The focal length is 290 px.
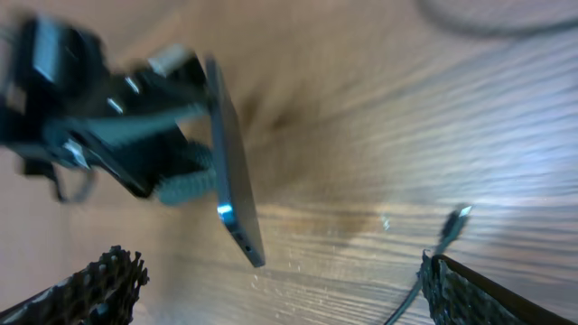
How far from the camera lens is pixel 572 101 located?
0.628ft

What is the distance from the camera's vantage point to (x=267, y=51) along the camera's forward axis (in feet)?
1.251

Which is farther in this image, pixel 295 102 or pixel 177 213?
pixel 177 213

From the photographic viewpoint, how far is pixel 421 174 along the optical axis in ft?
0.800

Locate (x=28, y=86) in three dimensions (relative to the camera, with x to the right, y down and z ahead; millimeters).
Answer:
(-218, -63, 245)

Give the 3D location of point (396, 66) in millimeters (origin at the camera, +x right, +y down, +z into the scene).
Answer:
(102, -88, 270)

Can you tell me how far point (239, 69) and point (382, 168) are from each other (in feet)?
0.827

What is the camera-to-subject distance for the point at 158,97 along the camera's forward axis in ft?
0.665

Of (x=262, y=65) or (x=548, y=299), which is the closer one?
(x=548, y=299)

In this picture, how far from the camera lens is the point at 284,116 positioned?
1.146 ft

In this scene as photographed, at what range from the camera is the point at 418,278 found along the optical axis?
23.5cm

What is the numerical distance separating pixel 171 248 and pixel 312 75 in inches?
13.60

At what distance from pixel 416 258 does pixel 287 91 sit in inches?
8.81

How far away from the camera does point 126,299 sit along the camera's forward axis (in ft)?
0.280

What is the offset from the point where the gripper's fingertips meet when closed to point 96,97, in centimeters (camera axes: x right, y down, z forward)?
(-12.5, -7.6, 9.6)

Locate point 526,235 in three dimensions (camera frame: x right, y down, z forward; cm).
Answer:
(16.3, 5.0, 19.6)

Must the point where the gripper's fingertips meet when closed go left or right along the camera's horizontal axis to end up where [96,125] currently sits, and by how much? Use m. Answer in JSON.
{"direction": "left", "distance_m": 0.123}

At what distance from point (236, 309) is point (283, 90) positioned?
0.898 feet

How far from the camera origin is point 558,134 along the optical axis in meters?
0.193

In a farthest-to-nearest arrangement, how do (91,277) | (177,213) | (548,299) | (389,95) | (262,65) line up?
(177,213)
(262,65)
(389,95)
(548,299)
(91,277)

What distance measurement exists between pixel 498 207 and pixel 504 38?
127 millimetres

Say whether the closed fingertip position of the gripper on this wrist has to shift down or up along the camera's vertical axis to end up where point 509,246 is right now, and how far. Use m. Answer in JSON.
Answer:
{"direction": "down", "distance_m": 0.025}

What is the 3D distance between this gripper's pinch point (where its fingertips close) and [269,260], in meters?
0.252

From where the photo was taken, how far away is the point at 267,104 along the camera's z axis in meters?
0.369

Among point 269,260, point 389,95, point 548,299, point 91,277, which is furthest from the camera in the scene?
point 269,260

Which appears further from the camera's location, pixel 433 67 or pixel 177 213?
pixel 177 213

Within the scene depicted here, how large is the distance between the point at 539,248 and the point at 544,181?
1.77 inches
